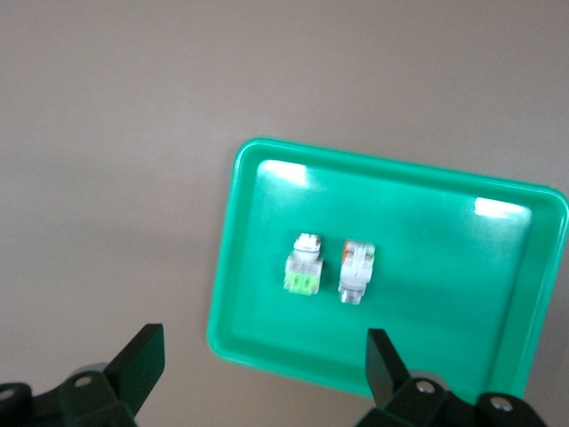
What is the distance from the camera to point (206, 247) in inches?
15.98

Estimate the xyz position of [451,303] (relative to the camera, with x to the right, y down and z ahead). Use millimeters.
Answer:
(179, 94, 373)

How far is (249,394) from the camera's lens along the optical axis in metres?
0.416

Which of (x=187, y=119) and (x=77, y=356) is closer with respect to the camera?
(x=187, y=119)

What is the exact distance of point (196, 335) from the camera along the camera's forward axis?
418 mm

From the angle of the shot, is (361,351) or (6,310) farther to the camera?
(6,310)

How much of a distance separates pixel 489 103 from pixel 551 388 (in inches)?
12.23

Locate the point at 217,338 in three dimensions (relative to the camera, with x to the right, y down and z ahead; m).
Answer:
(-0.081, 0.140, 0.398)

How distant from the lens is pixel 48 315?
0.443 metres

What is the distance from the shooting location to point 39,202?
430 millimetres

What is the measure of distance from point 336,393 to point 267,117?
0.327 m

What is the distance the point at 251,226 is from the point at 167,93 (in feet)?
0.591

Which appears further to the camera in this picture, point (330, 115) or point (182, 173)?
point (182, 173)

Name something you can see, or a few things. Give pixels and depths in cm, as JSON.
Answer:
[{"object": "tray", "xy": [427, 338], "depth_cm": 38.0}]

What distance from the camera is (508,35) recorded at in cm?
34.2

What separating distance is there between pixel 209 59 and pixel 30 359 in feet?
1.477

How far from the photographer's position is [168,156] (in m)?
0.402

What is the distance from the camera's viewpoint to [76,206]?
423 millimetres
